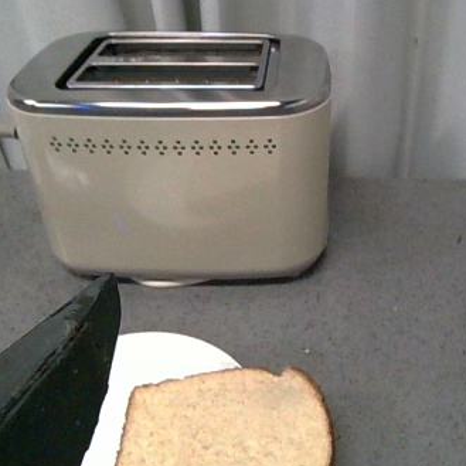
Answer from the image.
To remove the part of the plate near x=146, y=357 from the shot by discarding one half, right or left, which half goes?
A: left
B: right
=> A
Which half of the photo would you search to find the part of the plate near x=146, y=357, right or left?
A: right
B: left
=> B
